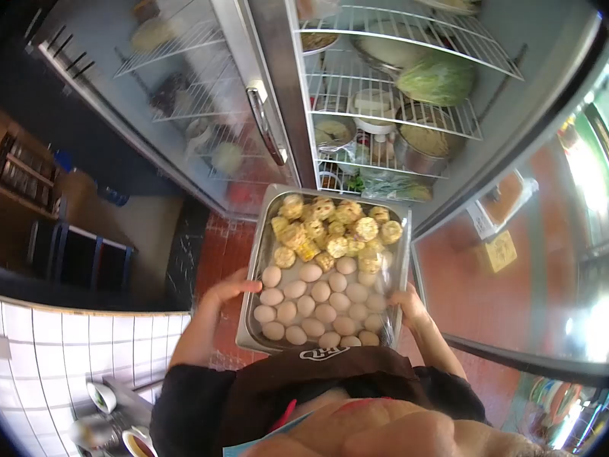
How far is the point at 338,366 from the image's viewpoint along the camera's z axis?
0.267 meters

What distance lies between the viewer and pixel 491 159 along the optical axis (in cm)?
47.8

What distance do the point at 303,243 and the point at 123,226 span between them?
95.88 inches

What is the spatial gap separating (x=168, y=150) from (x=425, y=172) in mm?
1011

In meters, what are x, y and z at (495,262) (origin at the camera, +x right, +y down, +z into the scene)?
(1.168, 0.217, 1.075)

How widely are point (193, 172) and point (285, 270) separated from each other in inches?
30.98

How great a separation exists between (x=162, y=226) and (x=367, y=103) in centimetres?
172.3

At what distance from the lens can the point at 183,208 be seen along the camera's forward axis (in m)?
1.618

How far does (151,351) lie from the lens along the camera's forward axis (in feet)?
3.121

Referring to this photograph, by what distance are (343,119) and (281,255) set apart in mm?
588

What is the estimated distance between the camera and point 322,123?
2.630 feet

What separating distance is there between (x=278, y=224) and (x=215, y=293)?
197mm

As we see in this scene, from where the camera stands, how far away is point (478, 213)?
2.885 feet

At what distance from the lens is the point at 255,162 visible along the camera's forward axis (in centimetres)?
112.4

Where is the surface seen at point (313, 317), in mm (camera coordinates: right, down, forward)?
(18, 186, 465)

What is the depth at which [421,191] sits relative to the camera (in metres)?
0.926

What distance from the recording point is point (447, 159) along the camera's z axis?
717 mm

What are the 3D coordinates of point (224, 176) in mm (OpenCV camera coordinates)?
(-418, -268, 1152)
